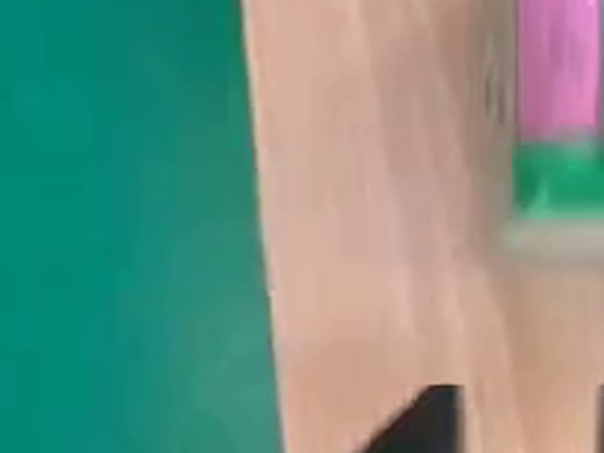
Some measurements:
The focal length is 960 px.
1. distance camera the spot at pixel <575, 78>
approx. 0.12 m
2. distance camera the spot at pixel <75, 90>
approx. 0.31 m
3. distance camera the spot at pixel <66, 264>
approx. 0.30 m
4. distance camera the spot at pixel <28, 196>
approx. 0.31 m
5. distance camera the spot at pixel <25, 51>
approx. 0.31 m
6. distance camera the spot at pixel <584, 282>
approx. 0.24 m
